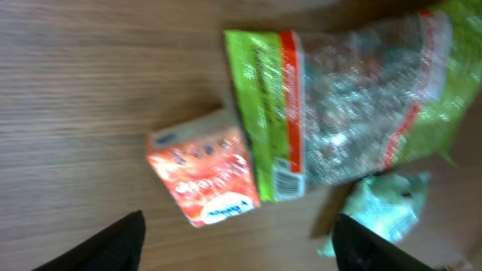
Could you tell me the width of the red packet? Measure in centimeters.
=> About 5.3 cm
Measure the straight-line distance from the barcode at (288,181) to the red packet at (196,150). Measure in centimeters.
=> About 7.6 cm
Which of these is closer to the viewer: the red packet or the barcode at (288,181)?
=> The red packet
